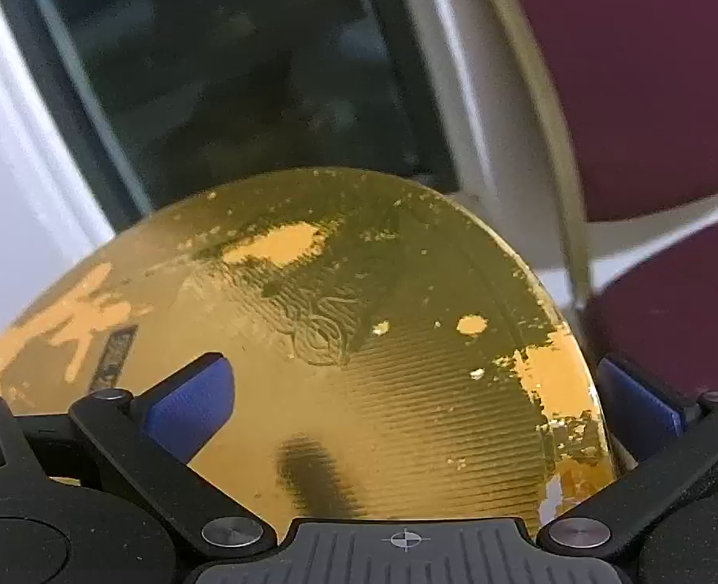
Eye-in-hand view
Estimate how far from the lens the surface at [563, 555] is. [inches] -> The surface at [563, 555] sits about 2.2 inches away.
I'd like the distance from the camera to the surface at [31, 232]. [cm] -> It's 65.5 centimeters away.
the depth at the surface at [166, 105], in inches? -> Roughly 27.8 inches.
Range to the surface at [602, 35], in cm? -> Estimated at 49.7 centimeters.
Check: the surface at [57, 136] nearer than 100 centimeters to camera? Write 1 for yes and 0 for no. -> 1
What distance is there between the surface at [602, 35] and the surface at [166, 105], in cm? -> It comes to 53.1 centimeters.
